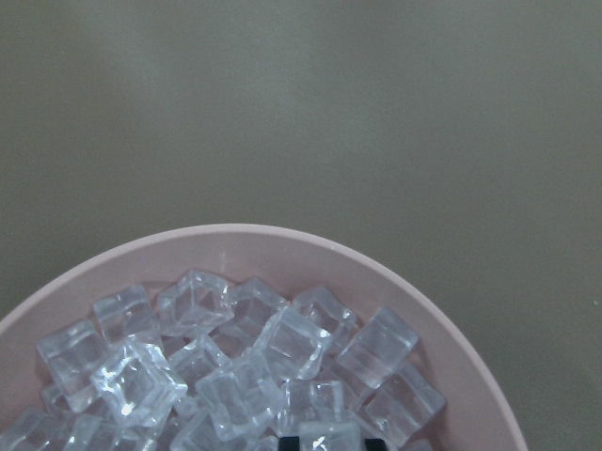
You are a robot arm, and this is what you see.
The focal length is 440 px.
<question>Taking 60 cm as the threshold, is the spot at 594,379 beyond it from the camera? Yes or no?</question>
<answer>No.</answer>
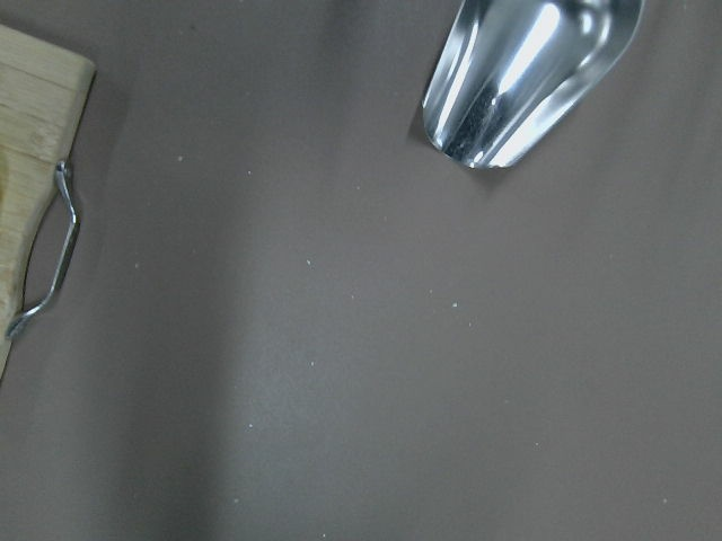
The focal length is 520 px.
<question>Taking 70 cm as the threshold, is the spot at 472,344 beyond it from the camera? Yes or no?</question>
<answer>No.</answer>
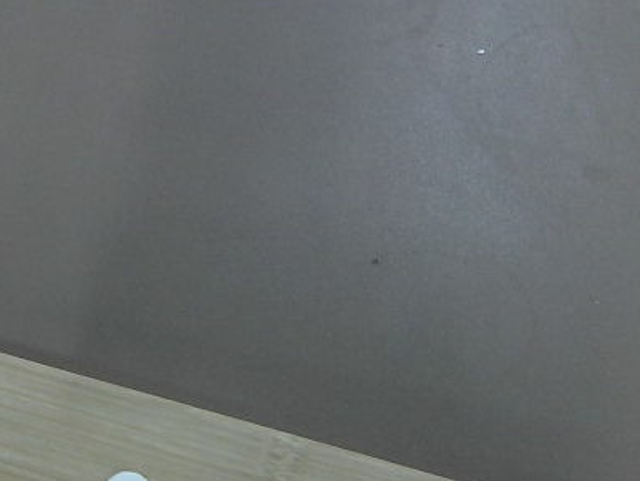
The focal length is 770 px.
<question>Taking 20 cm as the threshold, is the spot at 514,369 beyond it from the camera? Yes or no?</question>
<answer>Yes.</answer>
